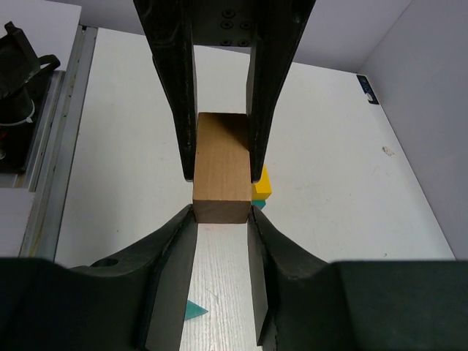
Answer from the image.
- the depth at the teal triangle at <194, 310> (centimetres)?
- It's roughly 35.9 centimetres from the lens.
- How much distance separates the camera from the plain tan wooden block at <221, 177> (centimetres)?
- I'd estimate 12.5 centimetres.
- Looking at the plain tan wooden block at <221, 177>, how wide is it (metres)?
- Probably around 0.024 metres.
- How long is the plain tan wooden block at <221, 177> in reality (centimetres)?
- My estimate is 5.3 centimetres.
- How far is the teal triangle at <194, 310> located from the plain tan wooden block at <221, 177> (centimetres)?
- I get 29.0 centimetres.
